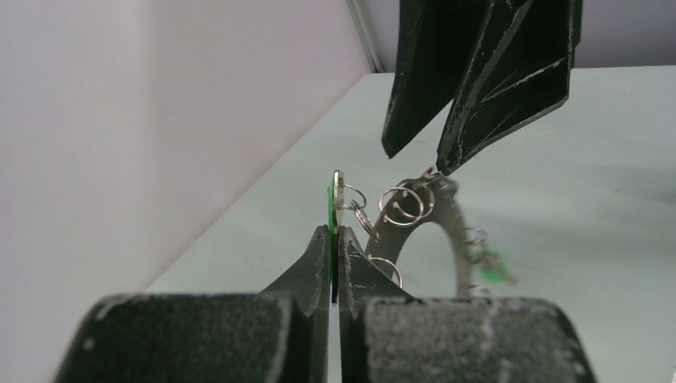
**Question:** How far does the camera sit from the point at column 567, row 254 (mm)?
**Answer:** About 392mm.

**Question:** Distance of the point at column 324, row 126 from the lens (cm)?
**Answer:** Estimated at 83.3cm.

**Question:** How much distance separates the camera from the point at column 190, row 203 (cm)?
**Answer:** Approximately 69.0cm.

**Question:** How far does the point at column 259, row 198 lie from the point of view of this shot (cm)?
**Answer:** Its depth is about 72.1cm.

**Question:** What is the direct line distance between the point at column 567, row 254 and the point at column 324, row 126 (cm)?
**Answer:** About 58.1cm apart.

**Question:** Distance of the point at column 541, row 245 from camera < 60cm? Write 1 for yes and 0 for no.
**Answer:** 1

